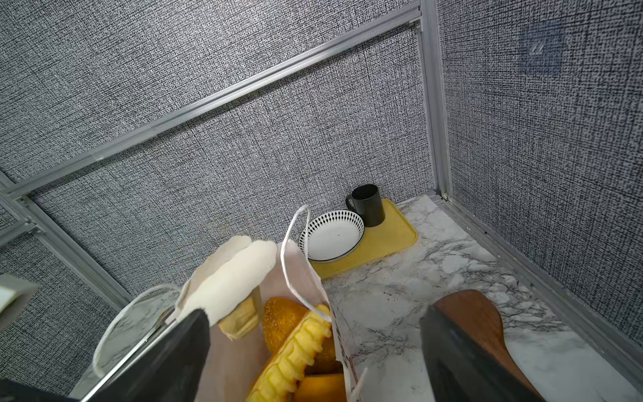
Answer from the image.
- Determine the axial distance between the fingertips and the yellow ridged pastry at (280, 376). (in centimetres) Round it.
= 9
- Relative to my gripper, is the yellow ridged pastry at (280, 376) on the left or the right?
= left
- How much up-down offset separates the yellow ridged pastry at (280, 376) from the TCP's approach line in the tool frame in centimetres? Round it. Use signs: + is down.
= 21
